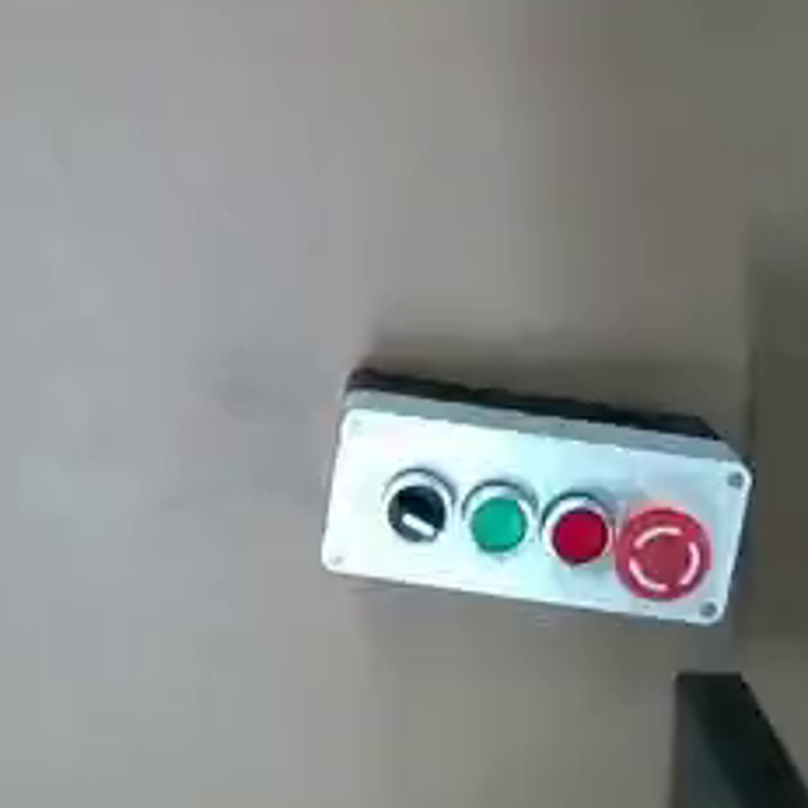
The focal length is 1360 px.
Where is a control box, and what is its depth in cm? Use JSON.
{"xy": [494, 494], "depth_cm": 55.1}
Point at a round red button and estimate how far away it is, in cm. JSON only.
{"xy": [666, 550], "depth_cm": 54.0}
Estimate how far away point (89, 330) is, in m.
0.618
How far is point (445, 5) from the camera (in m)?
0.592
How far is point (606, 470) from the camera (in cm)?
55.7
